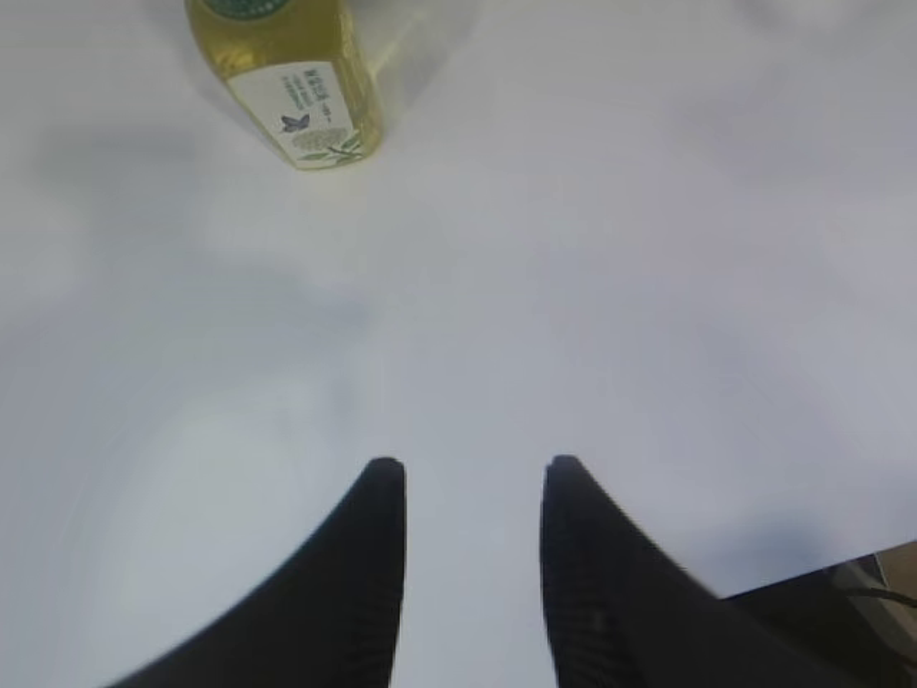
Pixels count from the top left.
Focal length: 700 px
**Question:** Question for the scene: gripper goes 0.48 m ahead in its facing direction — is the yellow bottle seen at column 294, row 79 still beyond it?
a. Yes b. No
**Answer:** b. No

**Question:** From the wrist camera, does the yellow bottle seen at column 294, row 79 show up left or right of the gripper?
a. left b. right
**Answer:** a. left

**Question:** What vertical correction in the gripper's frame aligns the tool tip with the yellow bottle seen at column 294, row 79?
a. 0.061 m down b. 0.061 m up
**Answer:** b. 0.061 m up

